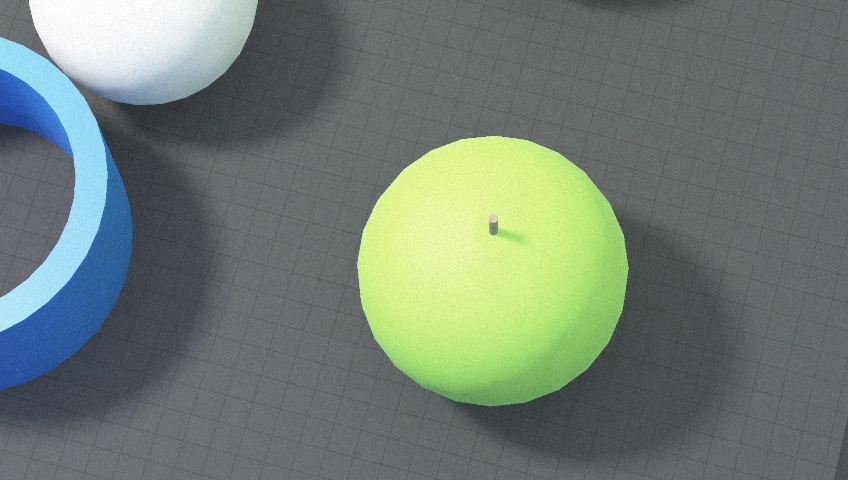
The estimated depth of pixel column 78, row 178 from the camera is 633 millimetres.
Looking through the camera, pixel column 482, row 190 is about 608 millimetres away.
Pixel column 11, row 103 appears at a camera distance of 671 millimetres.
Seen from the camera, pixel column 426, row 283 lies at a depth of 604 millimetres.
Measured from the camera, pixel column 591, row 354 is 621 millimetres away.
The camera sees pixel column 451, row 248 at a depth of 603 millimetres.
